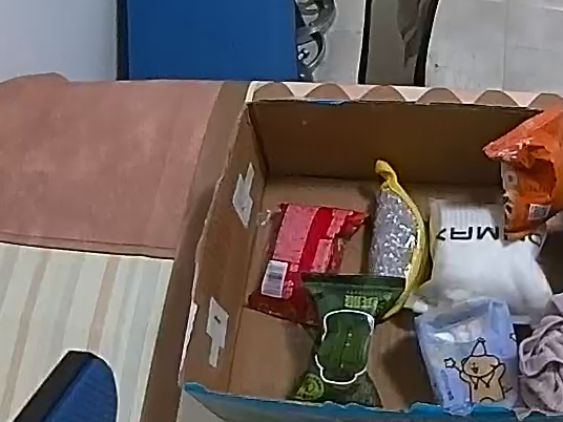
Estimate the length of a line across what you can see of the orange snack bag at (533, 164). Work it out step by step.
True size: about 8.4 cm
Endpoints: (522, 122), (548, 219)
Size in pixels = sqrt((548 - 522)^2 + (219 - 122)^2) = 100 px
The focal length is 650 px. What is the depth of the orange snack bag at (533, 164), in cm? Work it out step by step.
Distance from the camera = focal length * true size / size in pixels = 650 * 8.4 / 100 = 54.6 cm
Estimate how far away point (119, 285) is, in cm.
59.3
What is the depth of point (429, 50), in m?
1.167
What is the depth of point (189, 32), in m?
1.080
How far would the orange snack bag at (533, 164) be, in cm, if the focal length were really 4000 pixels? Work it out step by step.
Distance from the camera = focal length * true size / size in pixels = 4000 * 8.4 / 100 = 336.0 cm
